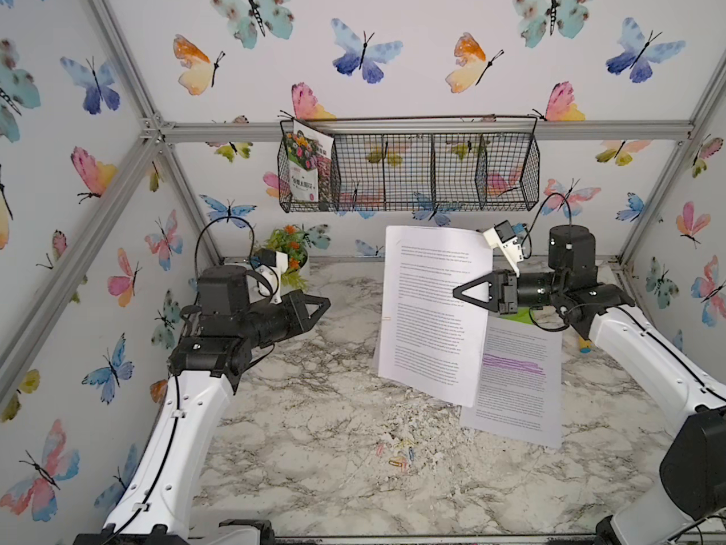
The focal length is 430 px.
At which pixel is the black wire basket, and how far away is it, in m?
(459, 162), 1.007 m
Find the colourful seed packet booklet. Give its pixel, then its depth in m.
(309, 151), 0.888 m
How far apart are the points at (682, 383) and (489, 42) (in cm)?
70.7
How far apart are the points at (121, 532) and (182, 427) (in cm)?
10.5
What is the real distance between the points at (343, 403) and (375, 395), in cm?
7.3
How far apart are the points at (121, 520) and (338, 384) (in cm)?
60.3
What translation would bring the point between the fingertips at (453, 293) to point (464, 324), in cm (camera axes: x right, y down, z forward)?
1.9, 5.1, 0.2
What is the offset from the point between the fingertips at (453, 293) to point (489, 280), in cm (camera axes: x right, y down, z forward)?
5.6, -2.1, -3.1
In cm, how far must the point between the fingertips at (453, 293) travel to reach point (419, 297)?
7.6
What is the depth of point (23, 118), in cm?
65.6
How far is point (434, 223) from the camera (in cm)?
118.1
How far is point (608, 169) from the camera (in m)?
1.040
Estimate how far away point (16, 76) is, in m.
0.649
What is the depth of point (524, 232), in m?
0.698
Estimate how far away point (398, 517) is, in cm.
81.1
